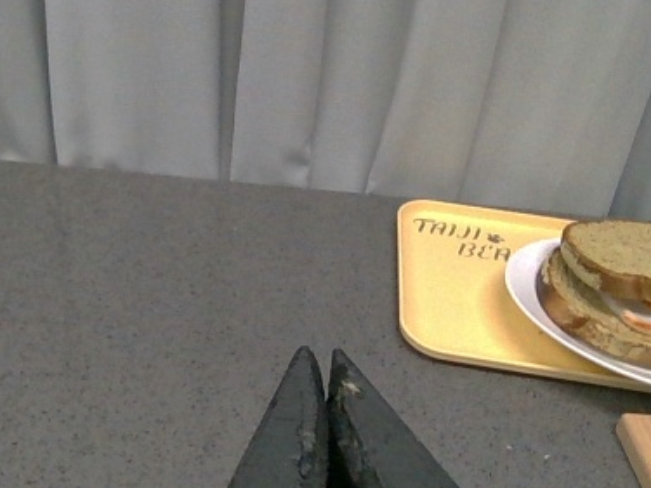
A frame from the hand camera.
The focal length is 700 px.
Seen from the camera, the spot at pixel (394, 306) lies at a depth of 58.9 cm.
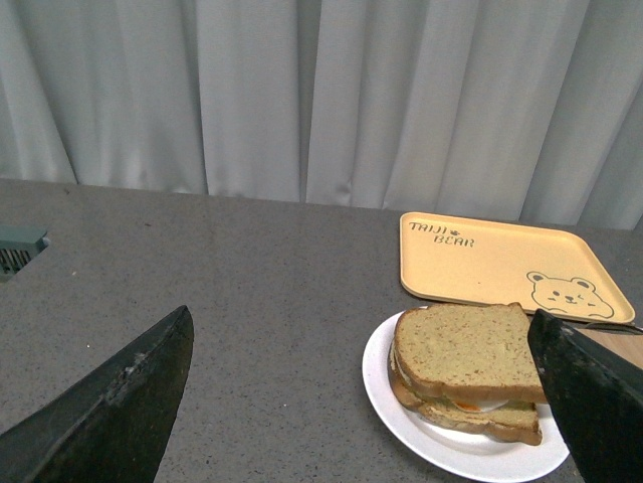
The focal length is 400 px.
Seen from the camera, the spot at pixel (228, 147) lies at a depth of 71.0 cm.
